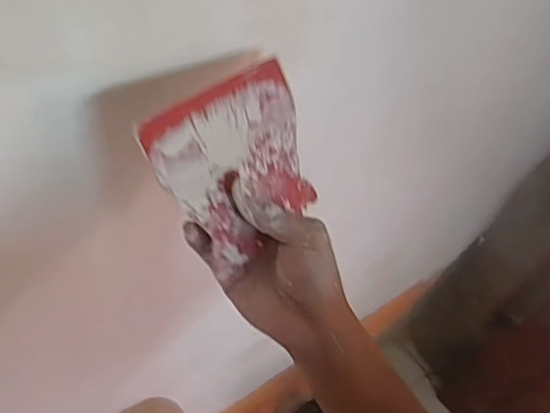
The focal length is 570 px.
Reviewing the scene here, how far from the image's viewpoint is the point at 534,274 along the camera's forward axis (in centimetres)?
145.2

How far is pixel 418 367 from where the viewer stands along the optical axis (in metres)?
1.951

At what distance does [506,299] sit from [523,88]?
0.659 metres

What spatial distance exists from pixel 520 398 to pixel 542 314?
1.123 ft

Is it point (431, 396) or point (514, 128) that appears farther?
point (431, 396)

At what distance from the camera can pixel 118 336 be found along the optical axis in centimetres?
68.8

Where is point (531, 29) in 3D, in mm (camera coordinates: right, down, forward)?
(485, -335, 1080)

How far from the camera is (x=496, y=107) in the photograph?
1.235 meters

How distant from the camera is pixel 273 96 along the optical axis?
38.2 centimetres

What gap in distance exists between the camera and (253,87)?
37.0 centimetres

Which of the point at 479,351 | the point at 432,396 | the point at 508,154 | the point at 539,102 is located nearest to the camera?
the point at 539,102

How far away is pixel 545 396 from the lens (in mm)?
1612

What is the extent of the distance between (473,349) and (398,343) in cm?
29.8

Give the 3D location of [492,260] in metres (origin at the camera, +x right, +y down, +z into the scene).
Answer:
(0.601, 0.150, 1.575)

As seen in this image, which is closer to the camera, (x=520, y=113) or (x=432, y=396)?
(x=520, y=113)

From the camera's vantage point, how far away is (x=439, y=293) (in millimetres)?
1801

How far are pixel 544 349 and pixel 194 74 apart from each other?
58.50 inches

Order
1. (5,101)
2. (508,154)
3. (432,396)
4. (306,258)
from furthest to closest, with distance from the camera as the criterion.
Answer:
(432,396)
(508,154)
(306,258)
(5,101)

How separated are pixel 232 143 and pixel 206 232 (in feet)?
0.192

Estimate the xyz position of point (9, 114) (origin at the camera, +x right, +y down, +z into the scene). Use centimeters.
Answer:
(-14.6, -5.0, 31.1)

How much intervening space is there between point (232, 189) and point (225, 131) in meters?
0.037

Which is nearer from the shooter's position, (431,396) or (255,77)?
(255,77)

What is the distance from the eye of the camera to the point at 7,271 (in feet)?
1.340
